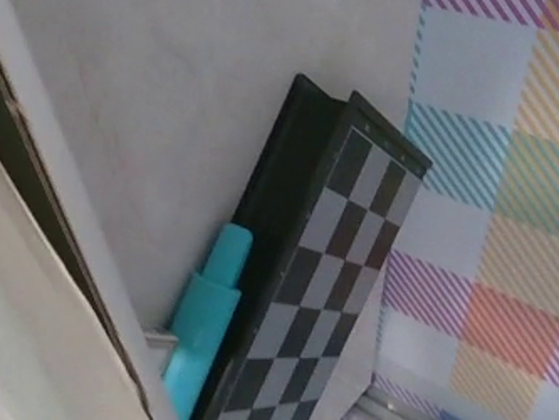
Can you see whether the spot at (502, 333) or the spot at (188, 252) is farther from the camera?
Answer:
the spot at (502, 333)
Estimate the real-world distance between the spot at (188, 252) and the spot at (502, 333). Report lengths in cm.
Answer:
42.6 centimetres
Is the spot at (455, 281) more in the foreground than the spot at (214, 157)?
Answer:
no
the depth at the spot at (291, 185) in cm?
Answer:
41.1 centimetres
